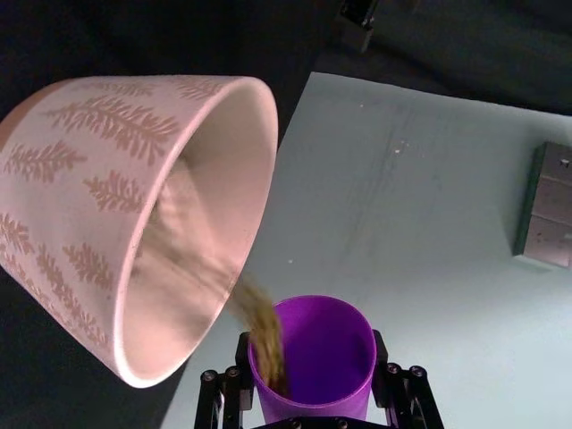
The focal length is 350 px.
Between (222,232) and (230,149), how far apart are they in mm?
53

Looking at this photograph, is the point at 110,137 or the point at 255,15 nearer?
the point at 110,137

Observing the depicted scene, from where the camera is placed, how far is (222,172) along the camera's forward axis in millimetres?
209

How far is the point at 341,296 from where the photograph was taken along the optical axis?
28.75 inches

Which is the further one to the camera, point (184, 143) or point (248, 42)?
point (248, 42)

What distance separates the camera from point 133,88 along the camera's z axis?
12.3 cm

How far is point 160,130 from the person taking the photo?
0.338 ft

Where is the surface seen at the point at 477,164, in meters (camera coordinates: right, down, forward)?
(0.429, -0.114, 0.781)

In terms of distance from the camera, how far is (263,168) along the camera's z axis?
0.666 ft

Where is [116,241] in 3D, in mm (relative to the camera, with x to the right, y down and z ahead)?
(-47, 7, 97)

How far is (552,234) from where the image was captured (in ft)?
2.294

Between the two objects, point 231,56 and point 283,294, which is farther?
point 283,294

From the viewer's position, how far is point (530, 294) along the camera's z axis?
70.6 centimetres

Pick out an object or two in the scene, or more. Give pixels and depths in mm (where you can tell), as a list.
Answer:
- tumbler (313, 353)
- bowl (99, 171): 105 mm

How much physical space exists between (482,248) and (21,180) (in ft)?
2.621

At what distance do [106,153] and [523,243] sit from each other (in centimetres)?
81.1

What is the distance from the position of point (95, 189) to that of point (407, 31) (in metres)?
0.806

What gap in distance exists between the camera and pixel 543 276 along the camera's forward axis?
714 millimetres
